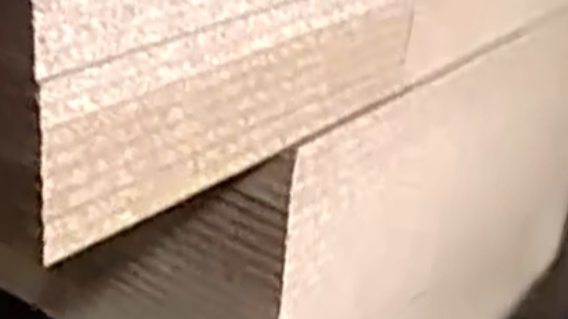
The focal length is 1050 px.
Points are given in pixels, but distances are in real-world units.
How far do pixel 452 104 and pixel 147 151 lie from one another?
38.9 centimetres

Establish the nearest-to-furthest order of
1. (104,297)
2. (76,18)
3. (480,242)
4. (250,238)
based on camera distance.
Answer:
(76,18)
(250,238)
(104,297)
(480,242)

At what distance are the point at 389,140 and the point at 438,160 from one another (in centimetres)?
11.0

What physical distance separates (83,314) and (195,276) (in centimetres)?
16.4

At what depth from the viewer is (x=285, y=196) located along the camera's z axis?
33.68 inches

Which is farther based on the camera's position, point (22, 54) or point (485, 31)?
point (485, 31)

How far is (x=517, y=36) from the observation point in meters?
1.070

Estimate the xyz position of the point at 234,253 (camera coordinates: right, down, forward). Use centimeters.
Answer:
(-4.3, 8.1, 92.8)

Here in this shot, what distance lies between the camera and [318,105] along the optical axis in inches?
32.84

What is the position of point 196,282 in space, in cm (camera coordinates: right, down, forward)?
(-7.8, 11.0, 96.8)

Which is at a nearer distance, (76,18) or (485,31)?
(76,18)

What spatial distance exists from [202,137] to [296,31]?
0.356ft

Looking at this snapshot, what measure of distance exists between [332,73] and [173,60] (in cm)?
17.8

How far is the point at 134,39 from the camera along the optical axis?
653mm

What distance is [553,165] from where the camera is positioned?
4.067ft

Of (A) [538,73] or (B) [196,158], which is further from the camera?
(A) [538,73]

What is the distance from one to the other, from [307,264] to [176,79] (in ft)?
0.912

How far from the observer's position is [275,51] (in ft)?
2.512

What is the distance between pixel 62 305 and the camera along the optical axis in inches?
42.47

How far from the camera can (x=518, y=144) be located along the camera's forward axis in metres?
1.158

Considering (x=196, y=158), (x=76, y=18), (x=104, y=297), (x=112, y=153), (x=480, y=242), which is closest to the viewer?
(x=76, y=18)

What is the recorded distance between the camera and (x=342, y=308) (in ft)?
3.271

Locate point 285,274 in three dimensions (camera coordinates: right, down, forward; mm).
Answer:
(2, 96, 890)
